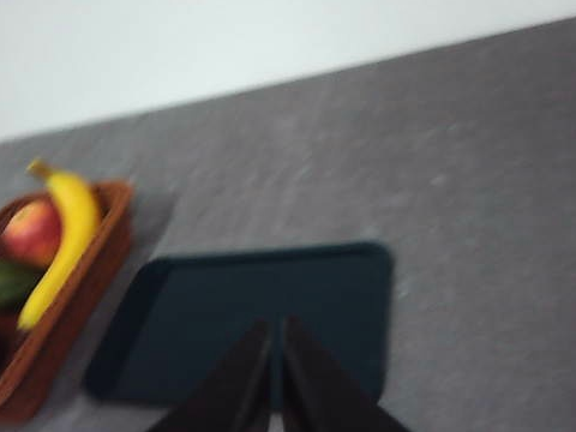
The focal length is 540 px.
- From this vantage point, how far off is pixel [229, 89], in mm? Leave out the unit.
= 810
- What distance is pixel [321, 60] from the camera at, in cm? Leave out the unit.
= 74.9
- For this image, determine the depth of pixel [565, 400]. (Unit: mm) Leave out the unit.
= 342
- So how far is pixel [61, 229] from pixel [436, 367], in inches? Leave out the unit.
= 16.2
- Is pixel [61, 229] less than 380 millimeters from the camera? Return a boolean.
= False
